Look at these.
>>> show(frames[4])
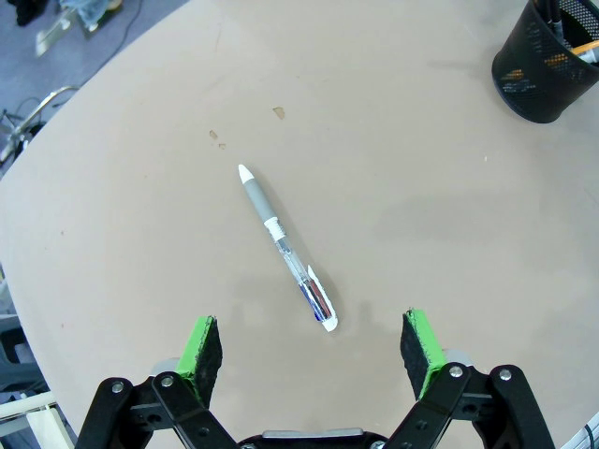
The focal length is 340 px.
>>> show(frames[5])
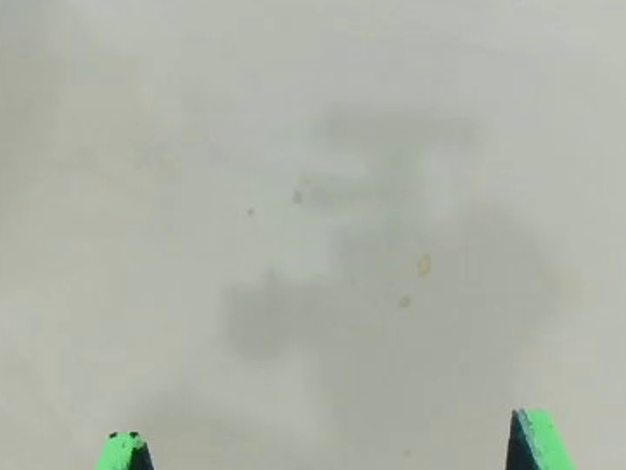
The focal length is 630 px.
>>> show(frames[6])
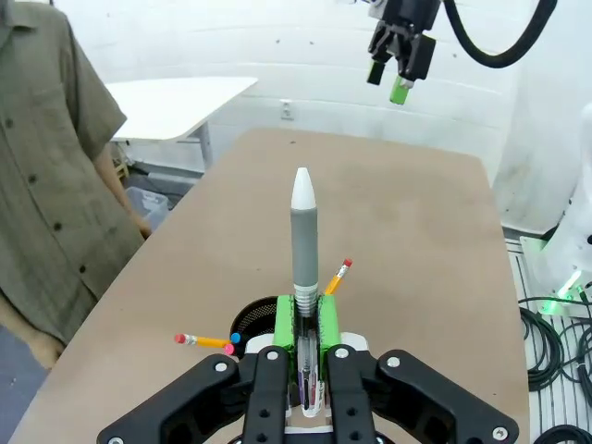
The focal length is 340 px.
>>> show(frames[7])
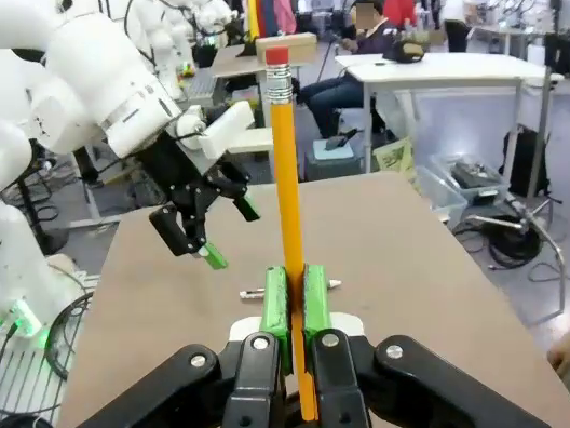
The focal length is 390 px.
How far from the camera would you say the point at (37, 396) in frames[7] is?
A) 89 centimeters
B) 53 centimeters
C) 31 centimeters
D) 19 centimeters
B
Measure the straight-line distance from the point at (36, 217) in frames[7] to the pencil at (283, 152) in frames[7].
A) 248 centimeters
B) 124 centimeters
A
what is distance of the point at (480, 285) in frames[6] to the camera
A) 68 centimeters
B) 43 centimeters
B
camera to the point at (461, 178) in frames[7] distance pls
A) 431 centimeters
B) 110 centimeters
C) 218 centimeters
C
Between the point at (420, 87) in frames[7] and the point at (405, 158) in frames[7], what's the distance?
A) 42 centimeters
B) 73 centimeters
B
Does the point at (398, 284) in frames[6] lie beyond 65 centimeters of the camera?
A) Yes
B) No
B
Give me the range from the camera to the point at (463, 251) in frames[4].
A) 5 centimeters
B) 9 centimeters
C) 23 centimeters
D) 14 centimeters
C
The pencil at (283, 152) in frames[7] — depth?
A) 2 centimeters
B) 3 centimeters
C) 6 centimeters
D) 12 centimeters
D
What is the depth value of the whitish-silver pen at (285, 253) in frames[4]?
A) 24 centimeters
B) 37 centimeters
A
